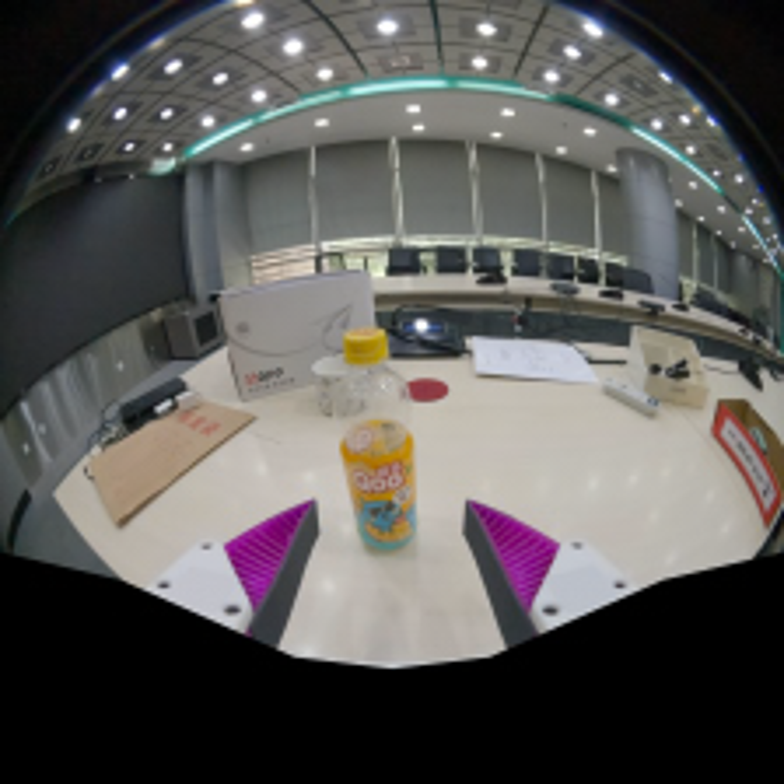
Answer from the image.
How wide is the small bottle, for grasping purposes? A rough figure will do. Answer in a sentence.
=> That'd be about 54 millimeters.
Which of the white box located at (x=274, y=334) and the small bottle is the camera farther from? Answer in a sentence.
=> The white box is the more distant one.
